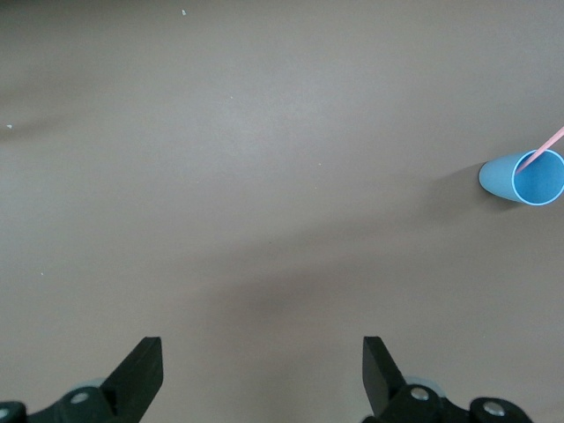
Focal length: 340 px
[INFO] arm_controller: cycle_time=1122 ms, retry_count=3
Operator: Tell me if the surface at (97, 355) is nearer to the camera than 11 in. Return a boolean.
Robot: false
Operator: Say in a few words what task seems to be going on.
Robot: Possibly reaching for a cup
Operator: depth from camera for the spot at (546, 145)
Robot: approx. 18.2 in
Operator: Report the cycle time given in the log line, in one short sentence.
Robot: The cycle time is 1122 ms.
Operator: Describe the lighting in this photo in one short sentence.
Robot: The lighting is dim and soft, with faint shadows on the surface.
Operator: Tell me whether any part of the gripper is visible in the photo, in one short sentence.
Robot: Yes, two black gripper fingers are visible at the bottom edge.
